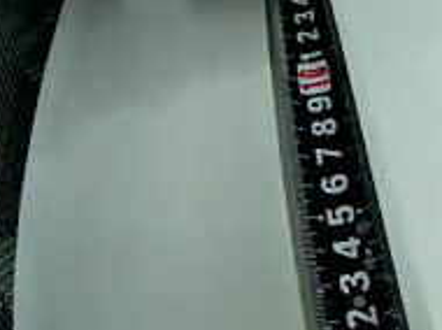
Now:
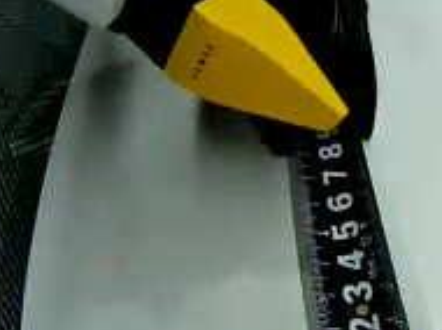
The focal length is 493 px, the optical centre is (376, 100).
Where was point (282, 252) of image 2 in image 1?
[257, 56]
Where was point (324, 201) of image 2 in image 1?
[292, 11]
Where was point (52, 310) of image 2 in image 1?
[58, 126]
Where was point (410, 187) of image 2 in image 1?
[365, 7]
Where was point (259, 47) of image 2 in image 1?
out of view
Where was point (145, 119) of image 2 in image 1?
out of view
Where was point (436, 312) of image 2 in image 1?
[381, 96]
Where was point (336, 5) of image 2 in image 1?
out of view
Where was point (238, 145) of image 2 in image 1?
out of view
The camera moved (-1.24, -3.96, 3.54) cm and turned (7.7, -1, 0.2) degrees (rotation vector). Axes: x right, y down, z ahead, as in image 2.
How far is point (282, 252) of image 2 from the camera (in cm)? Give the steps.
Same point in image 1: (257, 56)
Lens distortion: too large to triangulate
Depth by eye ≈ 14.8 cm
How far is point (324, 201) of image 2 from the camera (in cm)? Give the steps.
Same point in image 1: (292, 11)
Lens distortion: small
Corrected for the turn = (292, 11) rotated by (-7.7, 1, -0.2) degrees = (302, 79)
Shift in y = 79 − 201 = -122 px
Pixels from centre = 79 − 100 = -21 px
Depth = (focal length × move down − pixels from centre × move ahead) ÷ shift = (493 × (-3.96) − (-21) × 3.54) ÷ (-122) = (-1952.28 − (-74.34)) ÷ (-122) = -1877.94 ÷ (-122) = 15.4 cm
